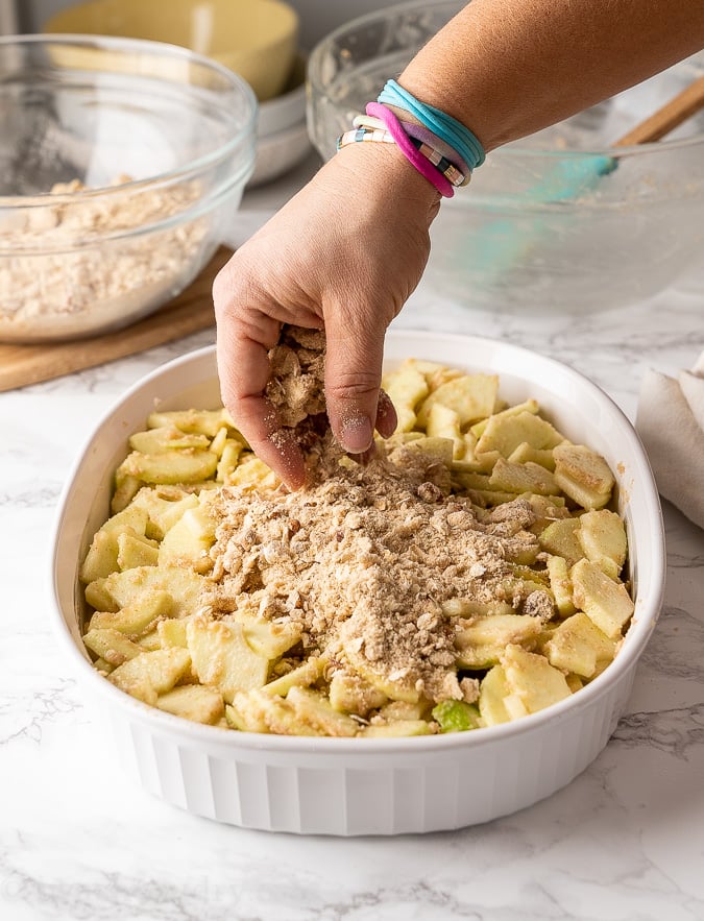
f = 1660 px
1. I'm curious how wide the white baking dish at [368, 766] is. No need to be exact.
Approximately 25 centimeters.
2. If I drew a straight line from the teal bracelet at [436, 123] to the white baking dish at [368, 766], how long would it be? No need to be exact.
Approximately 28 centimeters.
